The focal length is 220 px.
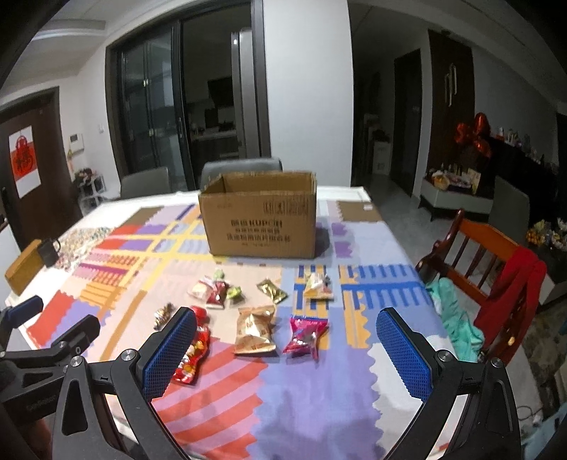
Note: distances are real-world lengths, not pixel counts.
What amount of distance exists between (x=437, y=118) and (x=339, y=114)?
1.46 meters

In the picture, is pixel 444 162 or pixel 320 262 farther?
pixel 444 162

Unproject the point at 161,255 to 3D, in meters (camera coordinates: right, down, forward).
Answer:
(-0.325, 0.031, 0.501)

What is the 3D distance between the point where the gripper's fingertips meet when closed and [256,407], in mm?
197

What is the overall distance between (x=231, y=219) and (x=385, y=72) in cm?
400.6

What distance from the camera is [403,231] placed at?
6.268 ft

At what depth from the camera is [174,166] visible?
1.72 m

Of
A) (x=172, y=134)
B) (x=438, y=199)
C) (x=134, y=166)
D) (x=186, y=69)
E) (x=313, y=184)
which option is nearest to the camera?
(x=313, y=184)

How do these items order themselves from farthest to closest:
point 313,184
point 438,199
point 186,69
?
point 186,69 → point 438,199 → point 313,184

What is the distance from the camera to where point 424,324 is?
299 mm

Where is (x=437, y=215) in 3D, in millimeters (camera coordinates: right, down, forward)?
(1745, -326, 2094)

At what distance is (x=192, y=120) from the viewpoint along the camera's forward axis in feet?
10.95

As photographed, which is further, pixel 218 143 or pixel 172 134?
pixel 218 143

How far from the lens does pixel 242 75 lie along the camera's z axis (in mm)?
1318

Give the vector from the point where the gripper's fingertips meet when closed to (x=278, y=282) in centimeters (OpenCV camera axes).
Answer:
(-1.7, 3.7, 28.5)

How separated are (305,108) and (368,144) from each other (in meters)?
2.53

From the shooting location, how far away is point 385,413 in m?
0.19

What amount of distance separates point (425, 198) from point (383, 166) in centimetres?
141.2

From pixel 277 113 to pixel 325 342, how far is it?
148.1 cm

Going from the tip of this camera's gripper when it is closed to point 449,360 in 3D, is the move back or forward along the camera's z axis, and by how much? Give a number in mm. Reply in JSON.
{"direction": "back", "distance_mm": 70}

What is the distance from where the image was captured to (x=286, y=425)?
19.7cm

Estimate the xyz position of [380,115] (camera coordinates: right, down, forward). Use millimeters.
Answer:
(1663, -2297, 3157)

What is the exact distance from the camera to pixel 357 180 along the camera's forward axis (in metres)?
3.15

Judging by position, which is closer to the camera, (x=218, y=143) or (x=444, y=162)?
(x=444, y=162)

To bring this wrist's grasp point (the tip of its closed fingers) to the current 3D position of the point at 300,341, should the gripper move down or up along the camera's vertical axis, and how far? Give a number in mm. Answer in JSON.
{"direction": "down", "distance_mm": 96}

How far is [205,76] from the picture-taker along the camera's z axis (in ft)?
8.87

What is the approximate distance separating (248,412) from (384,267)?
1.223 feet
